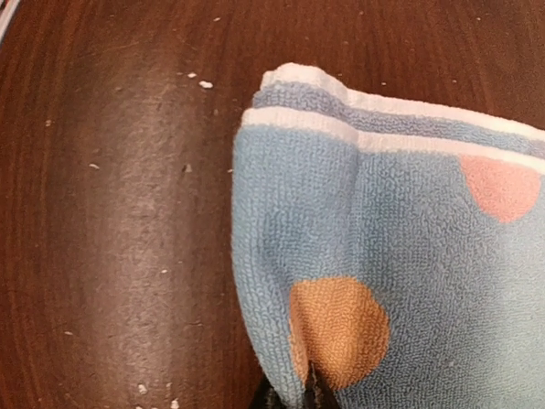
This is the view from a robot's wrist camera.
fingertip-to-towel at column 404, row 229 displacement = right by 3.7 cm / up by 4.4 cm / forward by 2.7 cm
